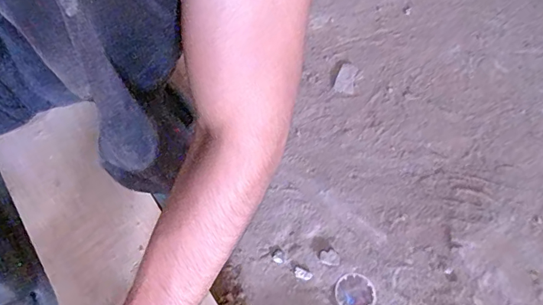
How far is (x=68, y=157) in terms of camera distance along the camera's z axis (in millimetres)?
534

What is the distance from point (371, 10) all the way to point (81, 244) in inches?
25.70

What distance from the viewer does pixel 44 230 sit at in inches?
19.24

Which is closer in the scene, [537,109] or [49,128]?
[49,128]

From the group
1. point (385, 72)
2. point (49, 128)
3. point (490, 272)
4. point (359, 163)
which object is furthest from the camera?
point (385, 72)

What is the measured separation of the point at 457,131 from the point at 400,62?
160 millimetres

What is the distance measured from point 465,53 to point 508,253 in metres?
0.352

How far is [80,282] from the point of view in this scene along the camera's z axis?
1.521 ft

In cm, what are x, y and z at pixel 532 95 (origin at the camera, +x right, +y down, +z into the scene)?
(44.2, -9.6, 74.2)

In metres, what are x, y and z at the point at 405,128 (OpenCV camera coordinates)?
(0.222, -0.040, 0.720)

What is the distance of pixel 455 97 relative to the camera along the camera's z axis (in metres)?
0.730

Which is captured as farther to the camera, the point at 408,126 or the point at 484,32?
the point at 484,32

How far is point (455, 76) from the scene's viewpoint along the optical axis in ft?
2.422

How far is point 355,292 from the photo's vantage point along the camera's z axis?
1.956ft

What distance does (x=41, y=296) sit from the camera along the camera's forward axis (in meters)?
0.518

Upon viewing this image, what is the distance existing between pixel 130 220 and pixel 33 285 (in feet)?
0.482

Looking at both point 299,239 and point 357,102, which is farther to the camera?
point 357,102

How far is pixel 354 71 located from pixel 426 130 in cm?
16.0

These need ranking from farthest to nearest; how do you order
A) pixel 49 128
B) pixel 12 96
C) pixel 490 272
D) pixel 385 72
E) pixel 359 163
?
pixel 385 72 > pixel 359 163 > pixel 490 272 > pixel 49 128 > pixel 12 96

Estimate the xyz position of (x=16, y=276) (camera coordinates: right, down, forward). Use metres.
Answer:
(-0.299, 0.145, 0.495)

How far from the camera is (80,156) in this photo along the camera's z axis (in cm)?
53.6

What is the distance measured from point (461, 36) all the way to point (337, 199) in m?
0.407

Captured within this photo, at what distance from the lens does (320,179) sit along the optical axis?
676mm
